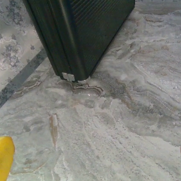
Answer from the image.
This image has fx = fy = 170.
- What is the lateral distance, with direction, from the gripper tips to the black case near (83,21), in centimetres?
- Left: 1.8 cm.
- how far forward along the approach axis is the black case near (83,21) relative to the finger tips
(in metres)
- About 0.177 m.
